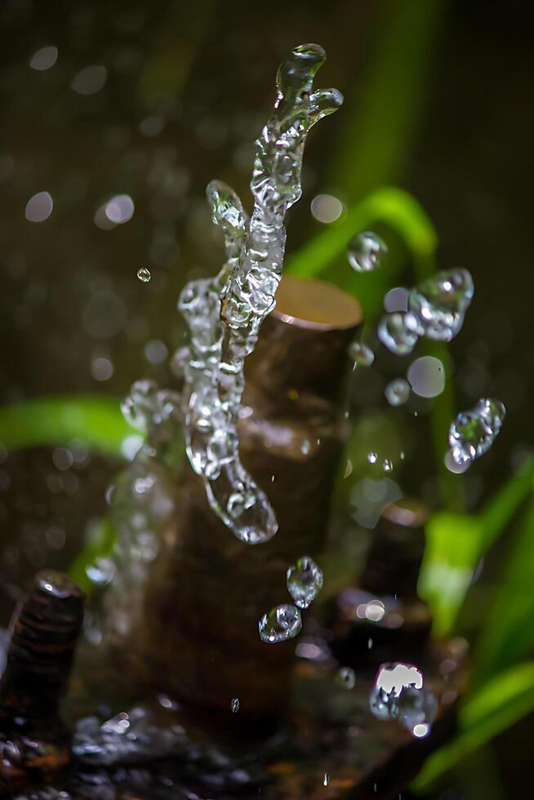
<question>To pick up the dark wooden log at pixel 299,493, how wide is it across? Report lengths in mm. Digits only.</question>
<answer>37</answer>
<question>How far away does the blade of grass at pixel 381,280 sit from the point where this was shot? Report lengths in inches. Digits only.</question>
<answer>17.0</answer>
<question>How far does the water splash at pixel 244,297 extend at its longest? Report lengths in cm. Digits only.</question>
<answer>11.1</answer>
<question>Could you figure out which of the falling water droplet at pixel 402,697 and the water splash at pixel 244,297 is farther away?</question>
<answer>falling water droplet</answer>
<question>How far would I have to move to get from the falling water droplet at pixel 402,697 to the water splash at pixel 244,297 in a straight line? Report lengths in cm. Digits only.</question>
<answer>12.2</answer>
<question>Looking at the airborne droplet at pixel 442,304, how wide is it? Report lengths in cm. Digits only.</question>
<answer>1.5</answer>
